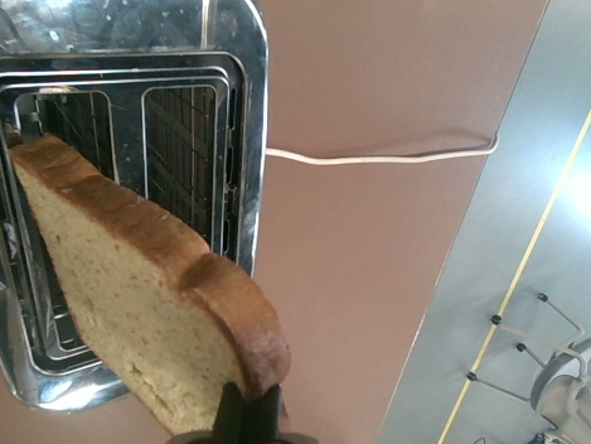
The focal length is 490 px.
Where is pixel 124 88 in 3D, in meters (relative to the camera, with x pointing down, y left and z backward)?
(-0.059, 0.076, -0.216)

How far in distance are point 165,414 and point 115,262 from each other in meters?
0.070

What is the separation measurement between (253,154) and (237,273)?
5.14 inches

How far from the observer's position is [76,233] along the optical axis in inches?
7.38

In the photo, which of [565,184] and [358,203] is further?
[565,184]

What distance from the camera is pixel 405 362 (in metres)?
0.900

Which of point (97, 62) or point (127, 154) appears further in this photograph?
point (127, 154)

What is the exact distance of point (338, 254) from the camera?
64.7 centimetres

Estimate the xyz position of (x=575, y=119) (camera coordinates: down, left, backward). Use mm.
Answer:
(-519, -1415, -2492)

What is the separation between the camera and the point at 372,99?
55.4 cm

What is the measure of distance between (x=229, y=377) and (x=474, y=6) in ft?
1.868

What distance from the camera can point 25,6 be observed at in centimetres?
18.3

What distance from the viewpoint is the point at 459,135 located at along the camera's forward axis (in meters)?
0.672

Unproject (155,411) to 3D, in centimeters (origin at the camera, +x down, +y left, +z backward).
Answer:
(8.1, 6.0, -20.5)

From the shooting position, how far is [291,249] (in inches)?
23.37

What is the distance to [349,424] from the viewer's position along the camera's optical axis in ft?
2.935

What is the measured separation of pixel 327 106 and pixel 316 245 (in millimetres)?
178

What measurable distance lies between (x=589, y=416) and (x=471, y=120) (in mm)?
2618

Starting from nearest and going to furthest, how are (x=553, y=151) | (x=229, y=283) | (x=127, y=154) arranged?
(x=229, y=283)
(x=127, y=154)
(x=553, y=151)

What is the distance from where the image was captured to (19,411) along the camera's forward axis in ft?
1.564

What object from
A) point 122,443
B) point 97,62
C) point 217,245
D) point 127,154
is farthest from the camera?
point 122,443

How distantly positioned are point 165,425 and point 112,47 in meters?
0.161

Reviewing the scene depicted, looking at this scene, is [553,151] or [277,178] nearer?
[277,178]
